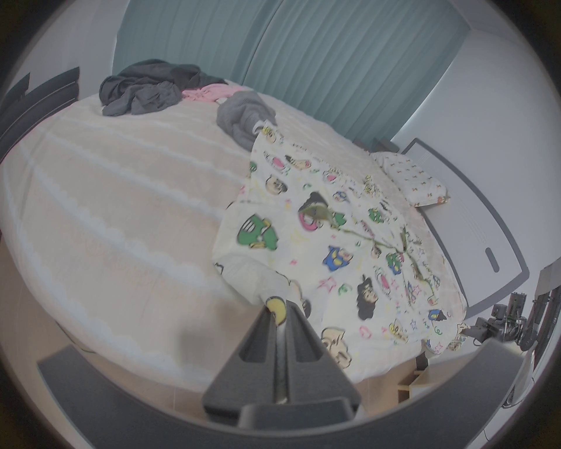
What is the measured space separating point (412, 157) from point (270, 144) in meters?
1.539

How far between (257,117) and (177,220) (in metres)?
0.272

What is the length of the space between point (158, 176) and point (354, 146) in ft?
4.239

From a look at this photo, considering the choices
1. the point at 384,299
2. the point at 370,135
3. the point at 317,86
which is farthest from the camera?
the point at 370,135

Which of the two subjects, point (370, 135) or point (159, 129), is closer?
point (159, 129)

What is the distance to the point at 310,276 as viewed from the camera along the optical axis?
0.164 meters

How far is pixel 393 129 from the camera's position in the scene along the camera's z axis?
4.289 feet

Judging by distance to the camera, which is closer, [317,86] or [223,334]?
[223,334]

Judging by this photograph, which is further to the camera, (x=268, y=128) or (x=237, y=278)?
(x=268, y=128)

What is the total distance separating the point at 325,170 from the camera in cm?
34.4

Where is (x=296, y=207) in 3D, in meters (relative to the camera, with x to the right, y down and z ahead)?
(0.025, -0.025, 0.224)

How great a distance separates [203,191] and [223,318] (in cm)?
15.0

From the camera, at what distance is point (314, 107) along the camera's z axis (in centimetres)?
124.5

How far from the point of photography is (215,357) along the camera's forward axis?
0.294ft

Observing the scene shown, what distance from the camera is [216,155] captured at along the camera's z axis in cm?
23.9

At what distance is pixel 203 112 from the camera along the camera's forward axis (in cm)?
32.9

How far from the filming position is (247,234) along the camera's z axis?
0.154 m

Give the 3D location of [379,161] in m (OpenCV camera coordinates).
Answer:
(0.834, -0.529, 1.068)

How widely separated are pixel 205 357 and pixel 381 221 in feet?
1.364

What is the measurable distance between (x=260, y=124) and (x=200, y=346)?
37.1 centimetres

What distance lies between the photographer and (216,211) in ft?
0.560

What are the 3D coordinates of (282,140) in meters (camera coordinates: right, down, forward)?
(0.007, -0.204, 0.341)

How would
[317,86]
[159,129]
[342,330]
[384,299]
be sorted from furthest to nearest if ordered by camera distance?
[317,86] > [159,129] > [384,299] > [342,330]
